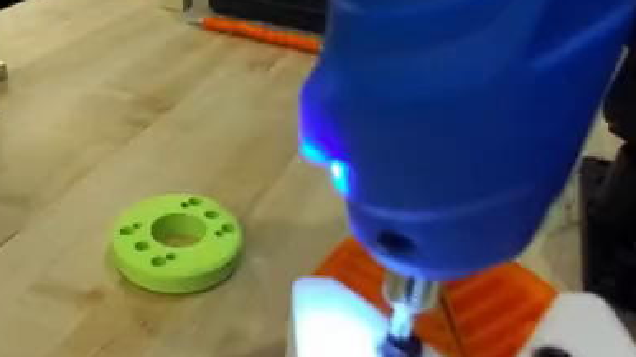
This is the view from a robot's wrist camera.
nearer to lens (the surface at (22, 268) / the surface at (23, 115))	surface at (22, 268)
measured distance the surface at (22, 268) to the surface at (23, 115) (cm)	21.5
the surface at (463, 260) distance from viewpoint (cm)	12.3
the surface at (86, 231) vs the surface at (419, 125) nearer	surface at (419, 125)
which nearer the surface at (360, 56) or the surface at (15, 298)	surface at (360, 56)
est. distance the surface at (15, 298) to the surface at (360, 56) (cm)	33.4
